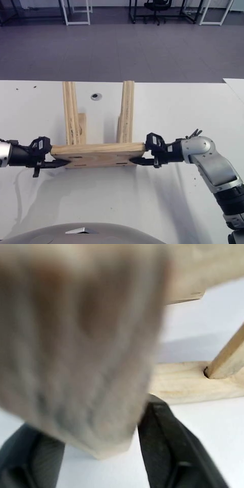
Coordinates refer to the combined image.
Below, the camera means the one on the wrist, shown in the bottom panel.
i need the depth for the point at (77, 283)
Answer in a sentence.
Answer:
From where the picture was taken, the point at (77, 283) is about 2.4 inches away.
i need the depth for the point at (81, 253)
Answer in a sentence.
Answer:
From where the picture was taken, the point at (81, 253) is about 2.4 inches away.
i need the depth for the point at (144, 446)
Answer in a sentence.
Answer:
From where the picture was taken, the point at (144, 446) is about 2.9 inches away.
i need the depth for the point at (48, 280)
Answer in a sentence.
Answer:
From where the picture was taken, the point at (48, 280) is about 2.3 inches away.
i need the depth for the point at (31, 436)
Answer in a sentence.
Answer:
From where the picture was taken, the point at (31, 436) is about 2.3 inches away.
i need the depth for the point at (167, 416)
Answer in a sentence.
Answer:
From where the picture was taken, the point at (167, 416) is about 2.7 inches away.
